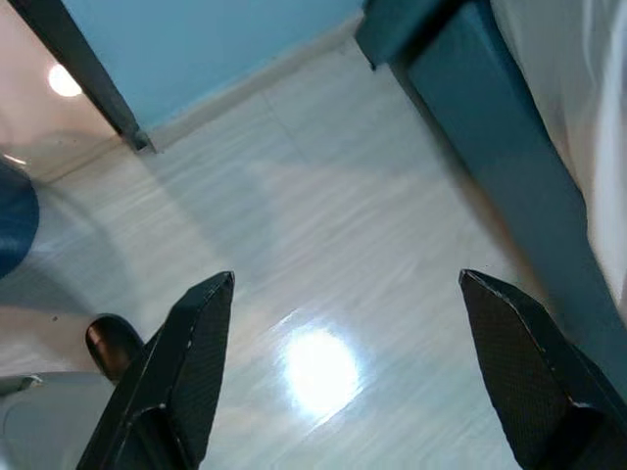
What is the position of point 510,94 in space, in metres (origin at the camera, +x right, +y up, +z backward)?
(0.254, 0.176, -0.514)

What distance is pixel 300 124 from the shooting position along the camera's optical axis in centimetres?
69.1

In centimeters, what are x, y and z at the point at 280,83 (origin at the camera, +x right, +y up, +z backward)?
(-6.0, 25.6, -69.3)

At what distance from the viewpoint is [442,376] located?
0.683m

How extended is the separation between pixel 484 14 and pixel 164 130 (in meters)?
0.492

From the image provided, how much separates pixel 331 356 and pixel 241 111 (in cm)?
43.7

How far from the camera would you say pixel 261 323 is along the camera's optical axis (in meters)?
0.630

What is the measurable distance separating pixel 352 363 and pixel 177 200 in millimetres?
387

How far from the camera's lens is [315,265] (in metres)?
0.665

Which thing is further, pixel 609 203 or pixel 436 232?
pixel 436 232

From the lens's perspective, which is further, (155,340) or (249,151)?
(249,151)

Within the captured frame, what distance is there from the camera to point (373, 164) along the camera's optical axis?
0.712 metres

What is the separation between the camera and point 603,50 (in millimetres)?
394

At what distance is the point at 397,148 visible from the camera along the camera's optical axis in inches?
28.64

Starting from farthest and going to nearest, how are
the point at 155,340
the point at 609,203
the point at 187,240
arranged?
the point at 187,240
the point at 609,203
the point at 155,340

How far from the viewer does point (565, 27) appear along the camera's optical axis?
41.0cm

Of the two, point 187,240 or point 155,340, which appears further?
point 187,240

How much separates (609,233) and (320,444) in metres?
0.505

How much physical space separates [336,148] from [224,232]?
243 mm

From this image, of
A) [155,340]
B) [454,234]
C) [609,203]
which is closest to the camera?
[155,340]

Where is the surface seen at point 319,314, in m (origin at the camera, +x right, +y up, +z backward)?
(0.008, -0.140, -0.653)

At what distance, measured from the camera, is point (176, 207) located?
0.628 m

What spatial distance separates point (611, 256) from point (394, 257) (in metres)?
0.307
